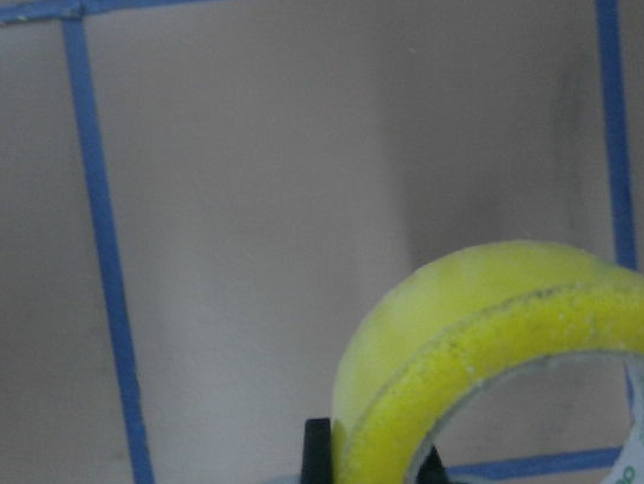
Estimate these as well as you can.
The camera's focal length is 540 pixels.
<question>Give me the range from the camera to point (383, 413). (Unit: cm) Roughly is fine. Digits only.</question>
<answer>11</answer>
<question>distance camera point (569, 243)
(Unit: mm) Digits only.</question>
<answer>255</answer>
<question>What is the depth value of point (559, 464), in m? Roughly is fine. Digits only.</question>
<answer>0.26</answer>
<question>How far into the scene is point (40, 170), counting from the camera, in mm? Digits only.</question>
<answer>254</answer>
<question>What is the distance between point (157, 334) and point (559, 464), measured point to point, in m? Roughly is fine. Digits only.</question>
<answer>0.21</answer>
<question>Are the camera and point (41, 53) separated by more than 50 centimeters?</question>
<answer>Nope</answer>
